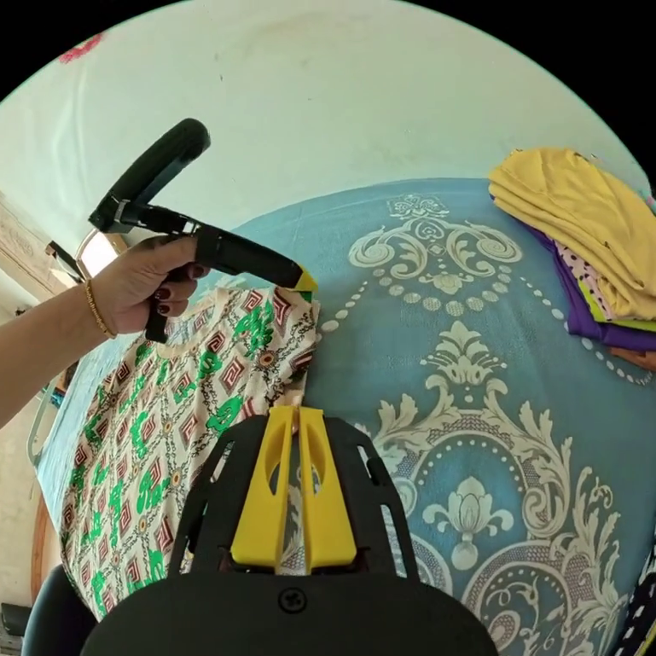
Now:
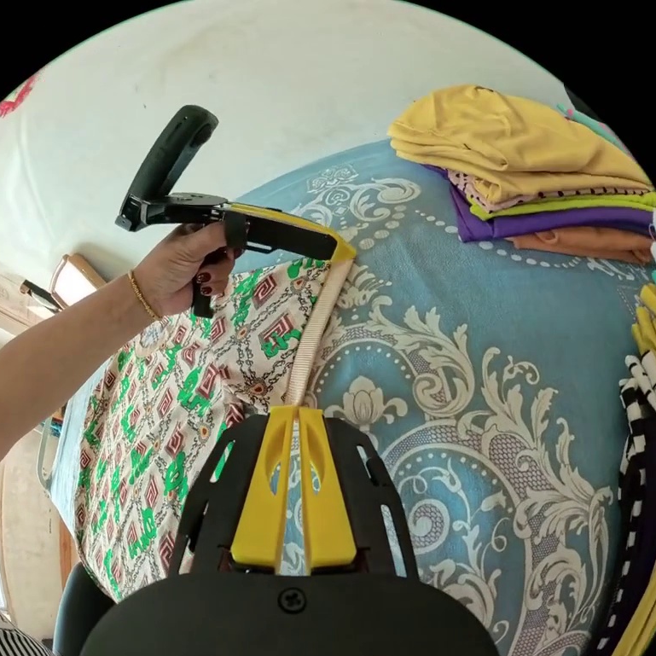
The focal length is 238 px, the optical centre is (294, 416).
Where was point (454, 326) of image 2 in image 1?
[562, 437]
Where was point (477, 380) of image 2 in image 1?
[571, 500]
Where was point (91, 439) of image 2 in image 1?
[90, 436]
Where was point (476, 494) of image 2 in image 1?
[547, 607]
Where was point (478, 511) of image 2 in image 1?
[544, 621]
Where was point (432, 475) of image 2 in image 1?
[517, 589]
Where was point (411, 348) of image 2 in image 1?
[525, 456]
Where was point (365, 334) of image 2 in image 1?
[482, 427]
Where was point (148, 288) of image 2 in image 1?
moved
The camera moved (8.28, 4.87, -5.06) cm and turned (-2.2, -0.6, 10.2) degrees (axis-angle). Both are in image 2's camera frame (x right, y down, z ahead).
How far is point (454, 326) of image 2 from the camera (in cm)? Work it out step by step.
Match in image 1: (562, 437)
Lens distortion: too large to triangulate
Depth ≈ 16.4 cm
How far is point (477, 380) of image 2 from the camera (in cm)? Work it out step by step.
Match in image 1: (571, 500)
Lens distortion: too large to triangulate
Depth ≈ 14.5 cm
